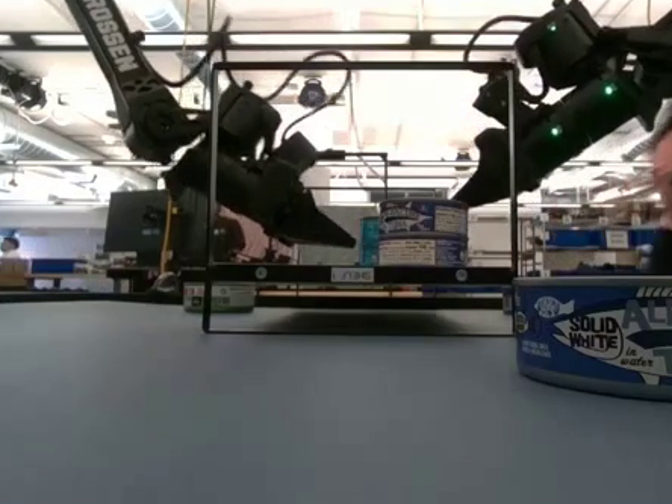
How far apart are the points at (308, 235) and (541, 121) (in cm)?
26.4
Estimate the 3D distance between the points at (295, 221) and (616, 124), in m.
0.33
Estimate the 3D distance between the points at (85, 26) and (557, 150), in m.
0.48
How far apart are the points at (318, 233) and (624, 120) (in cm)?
32.2
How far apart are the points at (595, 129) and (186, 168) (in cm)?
41.9
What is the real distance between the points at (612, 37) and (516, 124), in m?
0.11
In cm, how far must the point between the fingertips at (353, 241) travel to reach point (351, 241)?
0.5
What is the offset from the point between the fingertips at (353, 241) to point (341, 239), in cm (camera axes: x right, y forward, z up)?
-1.3, -0.8, 0.2
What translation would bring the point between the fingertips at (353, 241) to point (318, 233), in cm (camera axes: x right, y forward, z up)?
-3.7, -1.4, 0.8
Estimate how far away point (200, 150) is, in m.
0.54
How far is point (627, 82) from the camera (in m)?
0.45
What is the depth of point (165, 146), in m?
0.51
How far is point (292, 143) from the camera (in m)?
0.54
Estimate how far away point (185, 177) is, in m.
0.54
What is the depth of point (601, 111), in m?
0.46
